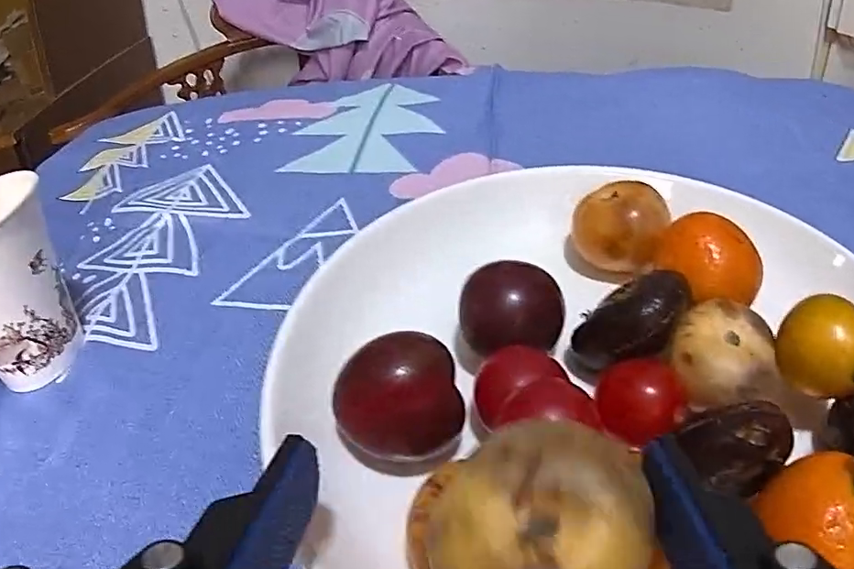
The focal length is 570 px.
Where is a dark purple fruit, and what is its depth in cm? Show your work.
Pixel: (509, 300)
Opposite edges: (458, 312), (563, 301)
Size in pixels = √((563 − 458)² + (312 − 301)²) = 106 px
True size ≈ 3.7 cm
Depth = focal length × true size ÷ size in pixels = 570 × 3.7 ÷ 106 = 19.9 cm
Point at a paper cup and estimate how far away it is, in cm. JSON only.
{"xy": [26, 300], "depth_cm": 18.1}
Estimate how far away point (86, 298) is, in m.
0.249
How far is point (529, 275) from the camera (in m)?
0.195
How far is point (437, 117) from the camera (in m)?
0.382
